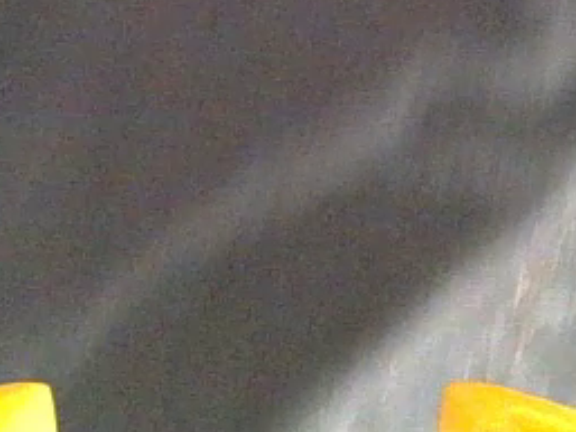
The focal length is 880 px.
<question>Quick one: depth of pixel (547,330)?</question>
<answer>20.6 centimetres</answer>
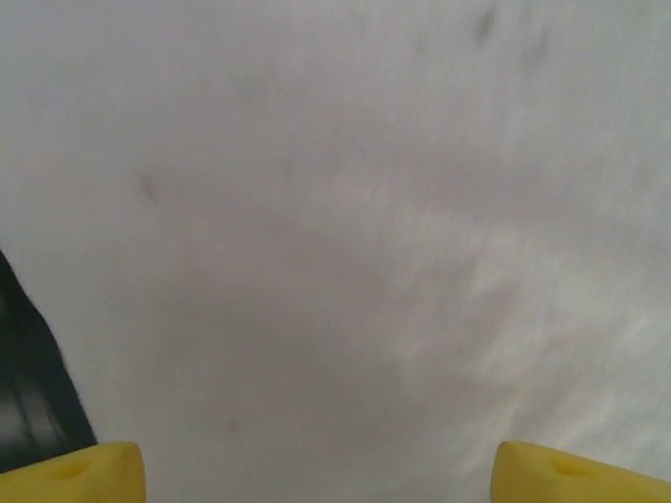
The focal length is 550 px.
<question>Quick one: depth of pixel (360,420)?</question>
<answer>11.5 centimetres</answer>
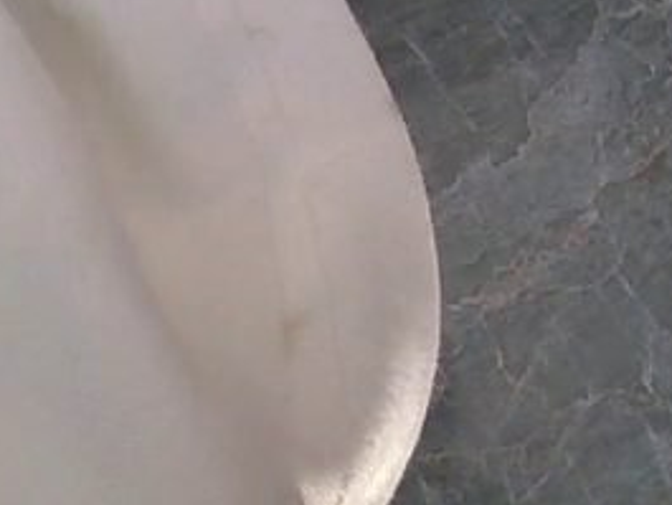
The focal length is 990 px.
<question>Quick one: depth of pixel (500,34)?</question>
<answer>21.8 centimetres</answer>
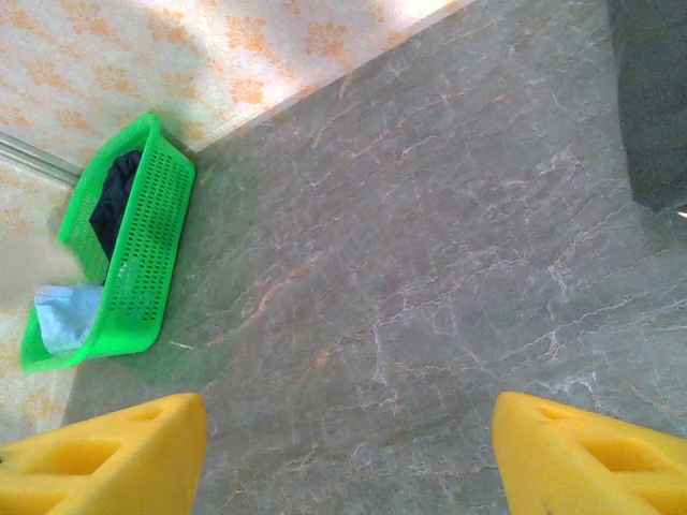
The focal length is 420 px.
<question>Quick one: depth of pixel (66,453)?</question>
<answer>7.0 centimetres</answer>
